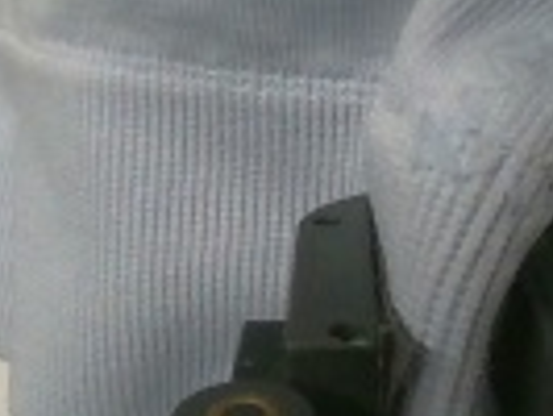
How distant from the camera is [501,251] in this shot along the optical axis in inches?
3.32

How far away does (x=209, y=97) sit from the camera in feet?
0.387

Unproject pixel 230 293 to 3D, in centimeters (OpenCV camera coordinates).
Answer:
(-0.6, 1.1, 12.0)

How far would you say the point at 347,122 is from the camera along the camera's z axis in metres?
0.114

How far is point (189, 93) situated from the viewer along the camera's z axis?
0.389ft

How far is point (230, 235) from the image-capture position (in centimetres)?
12.0

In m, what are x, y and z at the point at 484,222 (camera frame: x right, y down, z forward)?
(0.020, 0.001, 0.084)

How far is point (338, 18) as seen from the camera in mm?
111

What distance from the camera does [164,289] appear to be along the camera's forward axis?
0.400ft

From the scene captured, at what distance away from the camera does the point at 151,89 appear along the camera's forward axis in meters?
0.120

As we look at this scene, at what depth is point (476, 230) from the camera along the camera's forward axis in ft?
0.277
